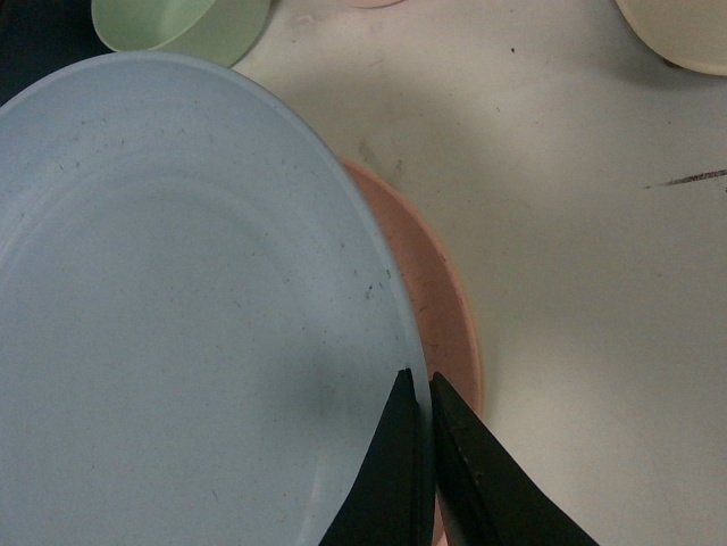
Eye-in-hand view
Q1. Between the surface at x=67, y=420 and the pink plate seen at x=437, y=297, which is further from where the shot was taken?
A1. The pink plate seen at x=437, y=297

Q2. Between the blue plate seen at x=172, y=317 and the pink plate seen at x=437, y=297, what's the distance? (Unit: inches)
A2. Approx. 4.1 inches

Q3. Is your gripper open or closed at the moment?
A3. Closed on a plate's rim

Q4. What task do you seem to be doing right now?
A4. I seem to be stacking plates or lifting one off another.

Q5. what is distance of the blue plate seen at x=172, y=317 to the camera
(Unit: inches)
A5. Approx. 5.7 inches

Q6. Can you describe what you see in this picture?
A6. A dark gripper holds the rim of a light blue plate above a pinkish-orange plate on a scuffed white surface, with a pale green cup-like item and parts of other items near the top edge.

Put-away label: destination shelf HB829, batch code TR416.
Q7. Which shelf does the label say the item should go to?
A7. The label says it should go to shelf HB829.

